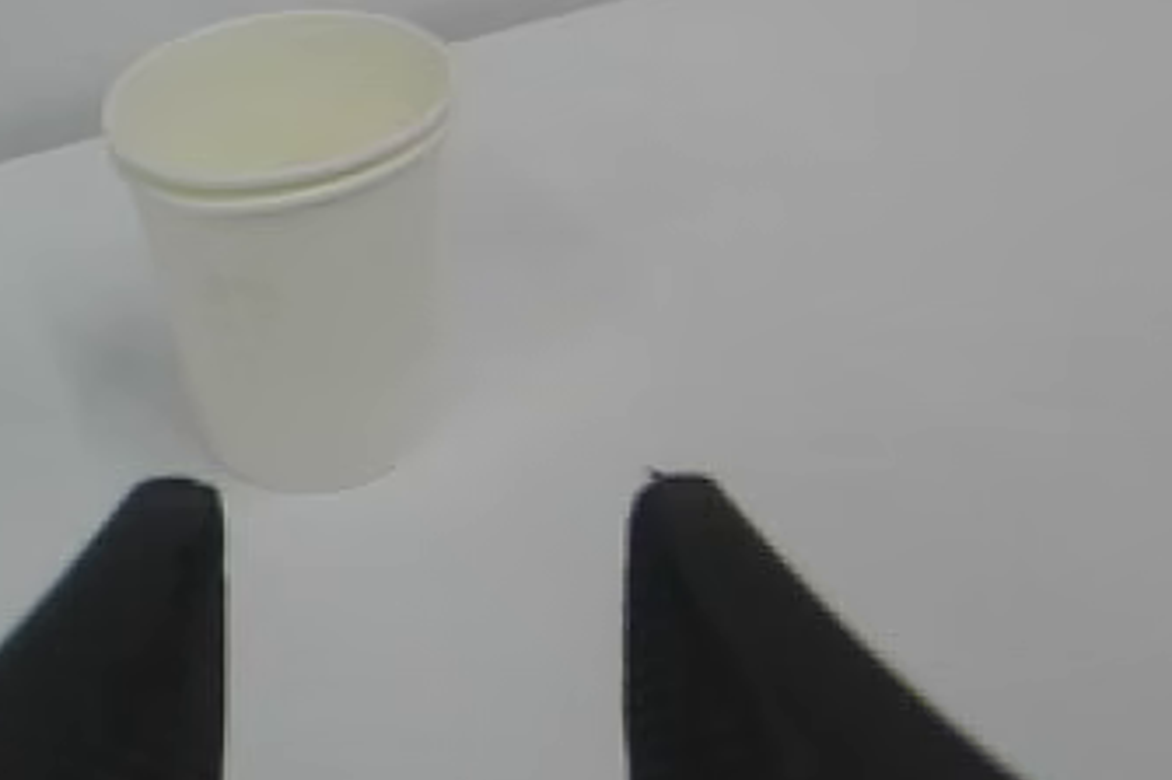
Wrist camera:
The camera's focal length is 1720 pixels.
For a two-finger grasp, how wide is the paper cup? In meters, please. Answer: 0.060
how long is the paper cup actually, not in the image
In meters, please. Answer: 0.102
